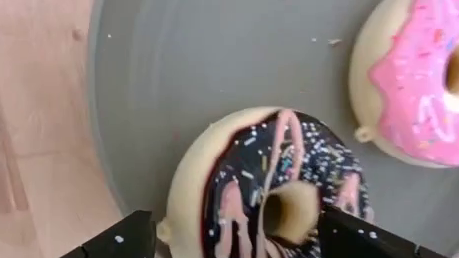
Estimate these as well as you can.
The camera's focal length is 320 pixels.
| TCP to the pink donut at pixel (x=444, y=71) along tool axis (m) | 0.033 |
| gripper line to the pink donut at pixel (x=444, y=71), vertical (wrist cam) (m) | up by 0.045 |
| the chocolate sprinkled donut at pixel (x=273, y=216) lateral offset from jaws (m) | right by 0.016 |
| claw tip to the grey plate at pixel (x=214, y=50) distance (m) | 0.064 |
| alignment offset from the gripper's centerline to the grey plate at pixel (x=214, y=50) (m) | left by 0.007, up by 0.052 |
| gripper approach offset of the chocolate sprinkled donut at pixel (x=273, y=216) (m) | 0.016 |
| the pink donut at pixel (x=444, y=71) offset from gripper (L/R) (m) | right by 0.082 |
